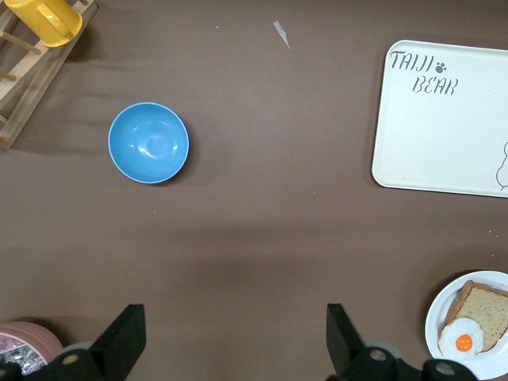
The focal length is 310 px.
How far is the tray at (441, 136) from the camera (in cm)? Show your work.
Physical span ≈ 26.4 cm
Opposite edges: (439, 190), (451, 45)
Span in pixels = √((451 − 439)² + (190 − 45)²) = 145 px
Depth = focal length × physical span / span in pixels = 310 × 26.4 / 145 = 56.4 cm
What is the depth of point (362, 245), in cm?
58.7
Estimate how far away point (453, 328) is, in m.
0.577
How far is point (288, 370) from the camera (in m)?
0.608
